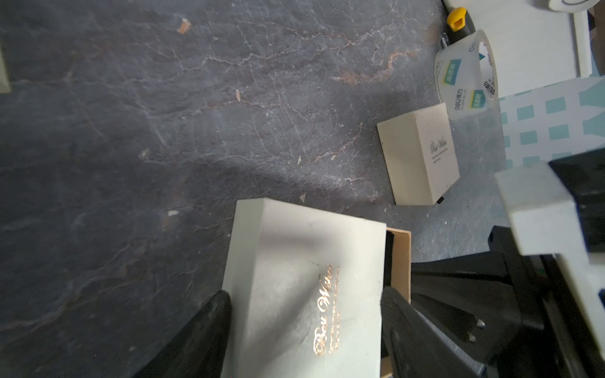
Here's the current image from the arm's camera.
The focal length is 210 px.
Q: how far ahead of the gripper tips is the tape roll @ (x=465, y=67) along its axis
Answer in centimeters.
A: In the pointing direction, the distance still to close between the jaws and the tape roll @ (x=465, y=67) is 24.9 centimetres.
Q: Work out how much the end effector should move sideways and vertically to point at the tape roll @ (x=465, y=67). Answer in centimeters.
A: For a straight-on approach to the tape roll @ (x=465, y=67), shift the end effector 21.1 centimetres right and 9.0 centimetres up.
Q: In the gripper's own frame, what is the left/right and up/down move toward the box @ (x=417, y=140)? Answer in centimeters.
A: Lining up the fingers on the box @ (x=417, y=140) means moving them 9.6 centimetres right and 3.7 centimetres up.
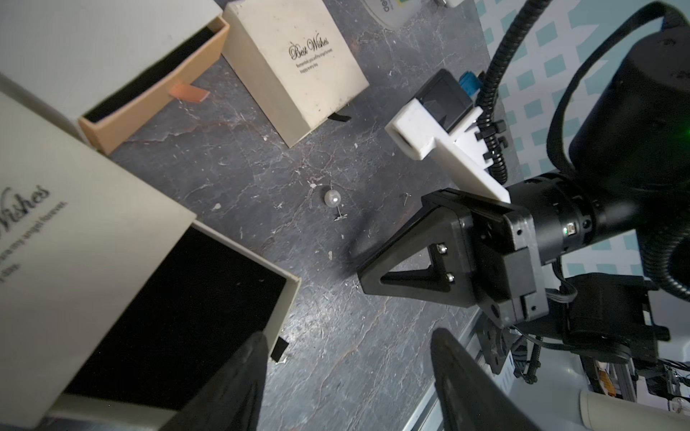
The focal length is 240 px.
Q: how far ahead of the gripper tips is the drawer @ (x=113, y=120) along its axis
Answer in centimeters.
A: In the pointing direction, the distance still to close between the jaws and the drawer @ (x=113, y=120) is 4.4 centimetres.
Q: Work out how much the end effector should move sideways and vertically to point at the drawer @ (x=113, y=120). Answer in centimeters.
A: For a straight-on approach to the drawer @ (x=113, y=120), shift the end effector 9.9 centimetres left and 7.3 centimetres up.
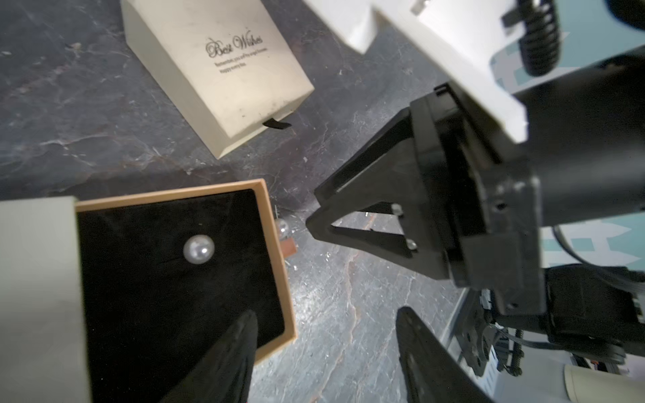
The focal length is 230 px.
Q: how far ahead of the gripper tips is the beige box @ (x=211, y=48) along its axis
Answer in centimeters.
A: In the pointing direction, the distance still to close between the jaws and the beige box @ (x=211, y=48) is 8.6 centimetres.
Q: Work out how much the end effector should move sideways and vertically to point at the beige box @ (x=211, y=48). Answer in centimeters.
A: For a straight-on approach to the beige box @ (x=211, y=48), shift the end effector 6.4 centimetres left and 10.0 centimetres up.
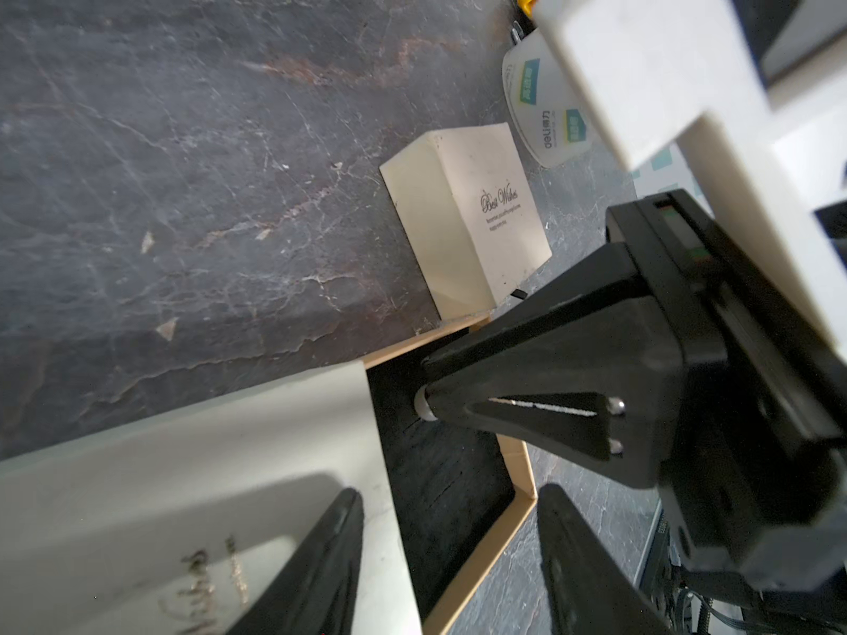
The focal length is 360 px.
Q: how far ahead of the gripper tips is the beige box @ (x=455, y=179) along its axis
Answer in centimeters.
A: In the pointing direction, the distance still to close between the jaws and the beige box @ (x=455, y=179) is 10.3 centimetres.
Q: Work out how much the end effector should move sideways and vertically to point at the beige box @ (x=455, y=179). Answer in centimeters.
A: For a straight-on approach to the beige box @ (x=455, y=179), shift the end effector 0.4 centimetres right and 6.4 centimetres up.
